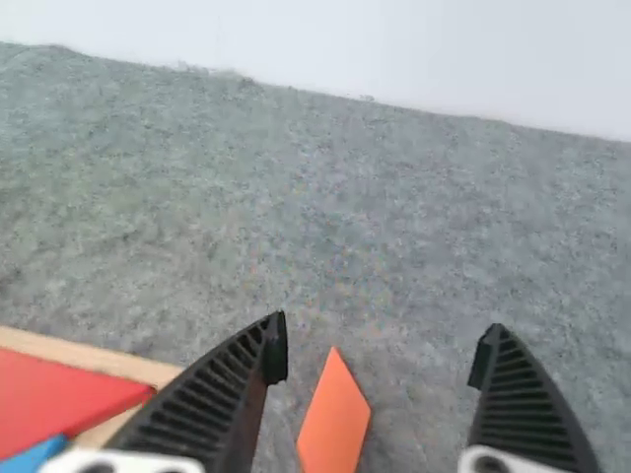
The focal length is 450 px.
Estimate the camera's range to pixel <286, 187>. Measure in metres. about 0.342 m
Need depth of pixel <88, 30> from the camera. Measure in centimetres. about 49.5 cm
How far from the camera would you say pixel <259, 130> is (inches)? about 15.5 in
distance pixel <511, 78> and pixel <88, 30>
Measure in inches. about 17.6 in
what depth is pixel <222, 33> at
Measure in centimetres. about 46.4 cm
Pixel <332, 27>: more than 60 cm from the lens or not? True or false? false
